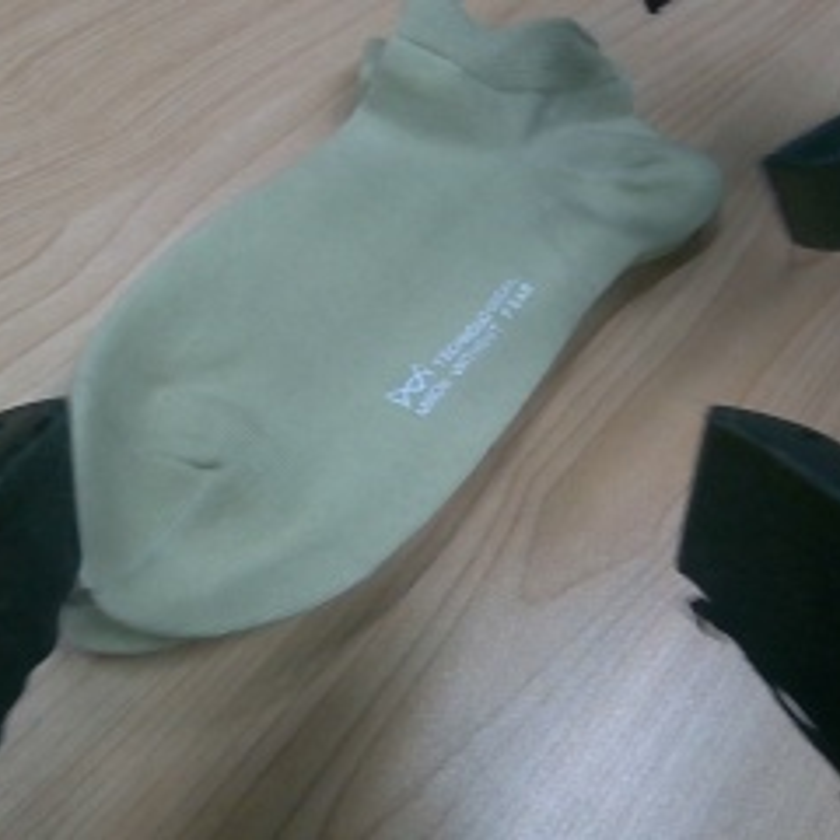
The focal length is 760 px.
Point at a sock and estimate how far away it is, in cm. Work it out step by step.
Pixel: (358, 334)
Edge pixels: (208, 217), (467, 472)
Size in pixels = sqrt((467 - 208)^2 + (472 - 217)^2) = 363 px
Physical size: about 8.3 cm
Distance from the camera = focal length * physical size / size in pixels = 760 * 8.3 / 363 = 17.4 cm
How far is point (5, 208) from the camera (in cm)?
17.7
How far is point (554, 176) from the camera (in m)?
0.199
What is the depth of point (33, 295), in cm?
16.7
